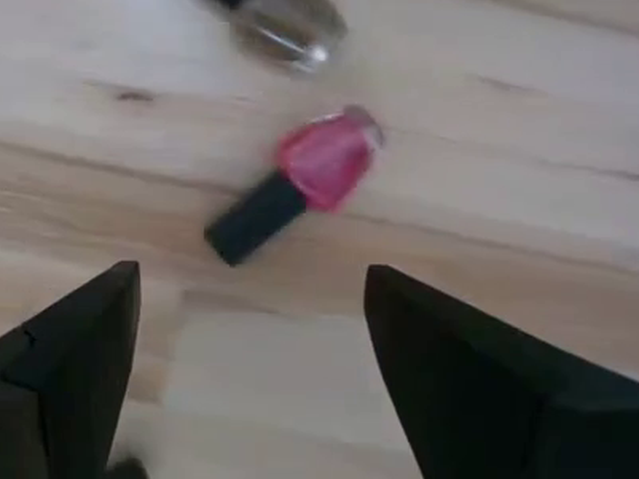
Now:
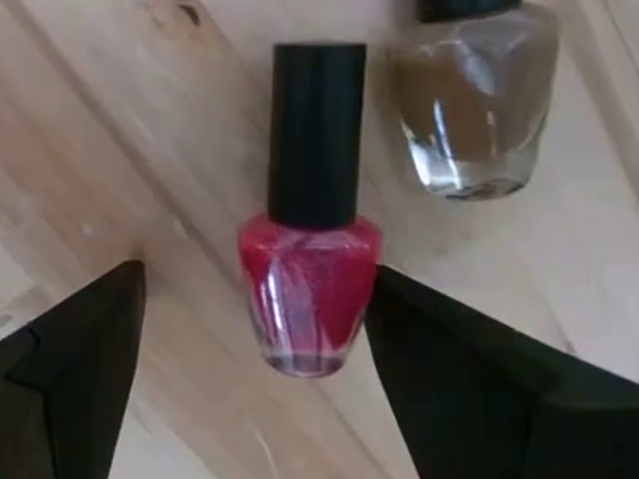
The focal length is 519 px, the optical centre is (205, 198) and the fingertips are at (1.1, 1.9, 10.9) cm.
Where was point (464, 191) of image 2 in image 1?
[329, 58]
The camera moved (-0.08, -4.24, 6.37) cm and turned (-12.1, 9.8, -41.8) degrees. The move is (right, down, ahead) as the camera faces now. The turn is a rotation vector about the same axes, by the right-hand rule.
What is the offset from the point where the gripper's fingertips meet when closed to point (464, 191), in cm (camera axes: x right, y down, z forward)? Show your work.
In image 1: (329, 58)
Lens distortion: small
With the camera's turn undone = (329, 58) rotated by (12.1, -9.8, 41.8) degrees = (351, 44)
Disparity in y = 44 - 191 = -147 px
Pixels from centre = 44 - 198 = -154 px
Depth = (focal length · move down - pixels from centre · move ahead) / disparity = (519 · (-4.24) - (-154) · 6.37) / (-147) = (-2200.56 - (-980.98)) / (-147) = -1219.58 / (-147) = 8.3 cm
Right of the camera = (x - centre x) · depth / focal length = (464 - 205) · 8.3 / 519 = 4.1 cm
Down from the camera = (y - centre y) · depth / focal length = (191 - 198) · 8.3 / 519 = -0.1 cm
Offset = (right, down, depth) - fingertips = (4.1, -0.1, 8.3) - (1.1, 1.9, 10.9) = (3.0, -2.0, -2.6) cm
Between the fingers? no
